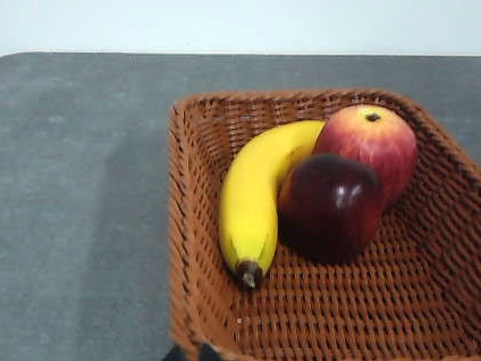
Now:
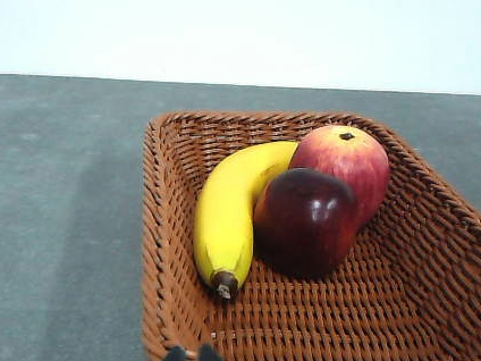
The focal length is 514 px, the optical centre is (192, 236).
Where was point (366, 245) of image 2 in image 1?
[393, 226]
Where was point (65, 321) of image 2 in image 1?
[97, 308]
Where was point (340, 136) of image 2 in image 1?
[367, 118]
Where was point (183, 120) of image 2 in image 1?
[207, 102]
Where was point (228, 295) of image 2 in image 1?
[253, 283]
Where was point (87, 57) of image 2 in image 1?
[110, 32]
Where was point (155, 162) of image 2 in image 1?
[180, 150]
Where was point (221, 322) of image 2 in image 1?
[247, 308]
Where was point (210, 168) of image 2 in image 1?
[235, 149]
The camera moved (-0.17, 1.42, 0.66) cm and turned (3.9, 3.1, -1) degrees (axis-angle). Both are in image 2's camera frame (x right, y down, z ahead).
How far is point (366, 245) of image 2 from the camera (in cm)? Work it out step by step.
Same point in image 1: (393, 226)
Lens distortion: small
Without the rotation = (393, 226) rotated by (-3.9, -3.1, 1) degrees = (362, 264)
Shift in y = 264 - 245 = 19 px
Pixels from centre = 264 - 236 = 28 px
Depth = (focal length * move down - pixels from centre * move ahead) / shift = (514 * 1.42 - 28 * 0.66) / 19 = (729.88 - 18.48) / 19 = 711.4 / 19 = 37.4 cm
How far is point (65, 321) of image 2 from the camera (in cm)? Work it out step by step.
Same point in image 1: (97, 308)
Lens distortion: small
Without the rotation = (97, 308) rotated by (-3.9, -3.1, 1) degrees = (65, 343)
Shift in y = 343 - 321 = 22 px
Pixels from centre = 343 - 236 = 107 px
Depth = (focal length * move down - pixels from centre * move ahead) / shift = (514 * 1.42 - 107 * 0.66) / 22 = (729.88 - 70.62) / 22 = 659.26 / 22 = 30.0 cm
